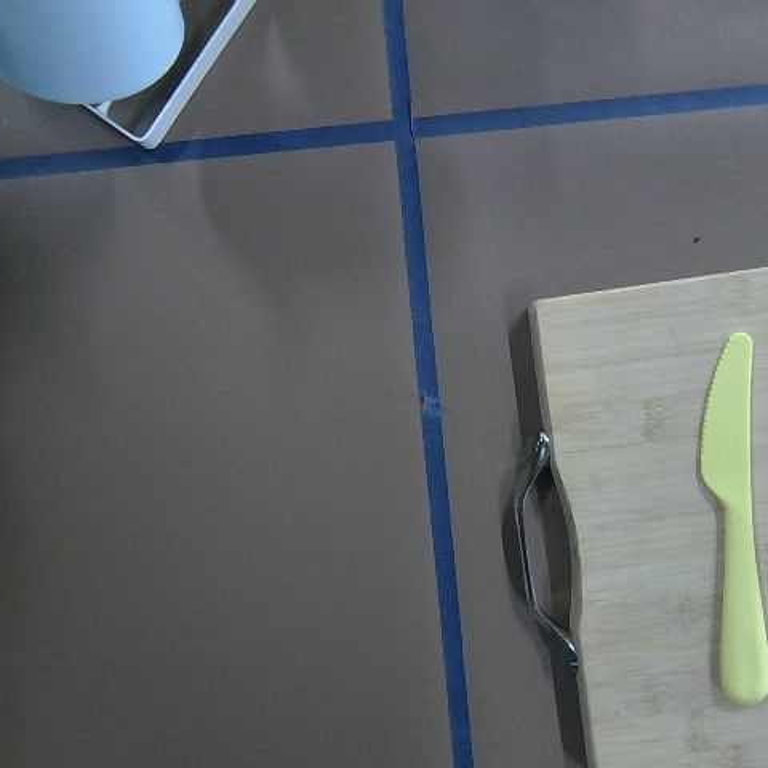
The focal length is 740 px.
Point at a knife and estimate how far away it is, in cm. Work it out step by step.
Location: (738, 511)
Opposite edges: (722, 348), (742, 704)
Span in the image = √((742 − 722)² + (704 − 348)²) = 357 px
Actual span ≈ 17.1 cm
Distance from the camera = focal length × actual span ÷ span in the image = 740 × 17.1 ÷ 357 = 35.4 cm
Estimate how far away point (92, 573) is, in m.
0.37
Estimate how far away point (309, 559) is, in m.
0.37
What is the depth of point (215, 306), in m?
0.36
